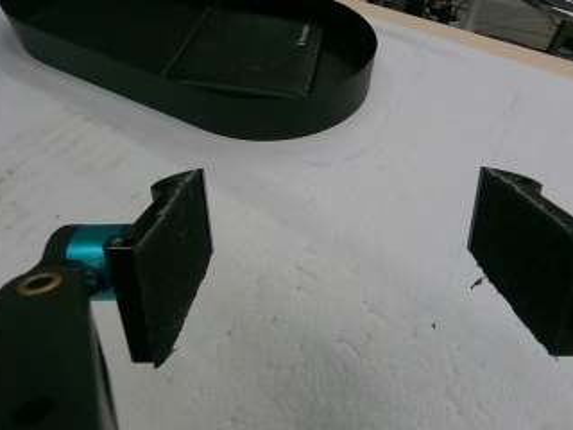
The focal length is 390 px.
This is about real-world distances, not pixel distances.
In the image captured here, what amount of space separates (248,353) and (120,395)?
0.048m

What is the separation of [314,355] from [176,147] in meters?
0.147

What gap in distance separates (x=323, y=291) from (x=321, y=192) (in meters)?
0.061

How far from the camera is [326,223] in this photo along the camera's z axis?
20.0cm

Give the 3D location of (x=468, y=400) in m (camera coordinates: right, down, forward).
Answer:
(0.070, 0.071, 0.144)

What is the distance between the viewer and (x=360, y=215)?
0.665ft

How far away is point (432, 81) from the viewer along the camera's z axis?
11.26 inches

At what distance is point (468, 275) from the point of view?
0.180 m

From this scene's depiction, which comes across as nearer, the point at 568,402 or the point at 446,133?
the point at 568,402

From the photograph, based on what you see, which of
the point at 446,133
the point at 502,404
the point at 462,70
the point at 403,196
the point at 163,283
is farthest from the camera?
the point at 462,70

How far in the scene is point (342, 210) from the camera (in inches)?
8.07

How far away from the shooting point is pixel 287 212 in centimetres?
20.4

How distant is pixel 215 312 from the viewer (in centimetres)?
16.8

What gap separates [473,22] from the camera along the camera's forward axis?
1548mm

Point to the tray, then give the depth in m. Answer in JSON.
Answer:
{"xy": [201, 99], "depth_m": 0.229}

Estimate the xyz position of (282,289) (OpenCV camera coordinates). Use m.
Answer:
(-0.002, 0.033, 0.176)

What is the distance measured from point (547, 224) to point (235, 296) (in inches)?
5.01

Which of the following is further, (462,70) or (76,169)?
(462,70)
